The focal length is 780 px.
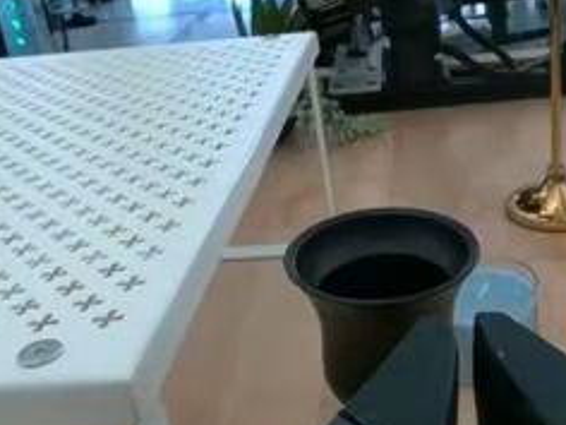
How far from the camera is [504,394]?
0.279 ft

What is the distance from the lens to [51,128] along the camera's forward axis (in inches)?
13.34

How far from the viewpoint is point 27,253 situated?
0.227 meters

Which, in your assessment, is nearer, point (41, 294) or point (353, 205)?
point (41, 294)

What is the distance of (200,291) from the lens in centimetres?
21.0

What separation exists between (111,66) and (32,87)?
0.138 feet

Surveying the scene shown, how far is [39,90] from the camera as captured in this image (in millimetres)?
403

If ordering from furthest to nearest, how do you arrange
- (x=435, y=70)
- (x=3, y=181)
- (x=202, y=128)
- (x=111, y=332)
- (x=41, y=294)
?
(x=435, y=70) > (x=202, y=128) > (x=3, y=181) > (x=41, y=294) > (x=111, y=332)

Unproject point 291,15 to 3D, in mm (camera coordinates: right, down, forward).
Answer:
(9, -168, 666)

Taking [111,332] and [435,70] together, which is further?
[435,70]

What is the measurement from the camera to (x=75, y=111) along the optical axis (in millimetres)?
358

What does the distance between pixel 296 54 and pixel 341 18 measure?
0.190 m

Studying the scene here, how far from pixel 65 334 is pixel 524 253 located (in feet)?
1.088

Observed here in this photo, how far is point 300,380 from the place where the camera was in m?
0.380

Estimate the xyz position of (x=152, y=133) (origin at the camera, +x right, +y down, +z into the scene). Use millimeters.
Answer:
(-50, -31, 312)

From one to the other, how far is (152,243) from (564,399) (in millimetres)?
160

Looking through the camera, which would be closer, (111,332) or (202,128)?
(111,332)

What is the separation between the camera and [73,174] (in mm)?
284

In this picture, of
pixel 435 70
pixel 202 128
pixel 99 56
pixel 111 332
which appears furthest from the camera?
pixel 435 70

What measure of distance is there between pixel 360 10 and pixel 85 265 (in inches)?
16.61

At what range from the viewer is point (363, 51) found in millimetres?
798

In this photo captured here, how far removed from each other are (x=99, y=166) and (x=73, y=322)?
10.7 centimetres

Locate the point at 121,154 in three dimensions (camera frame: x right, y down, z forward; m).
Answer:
(-0.058, -0.021, 0.296)
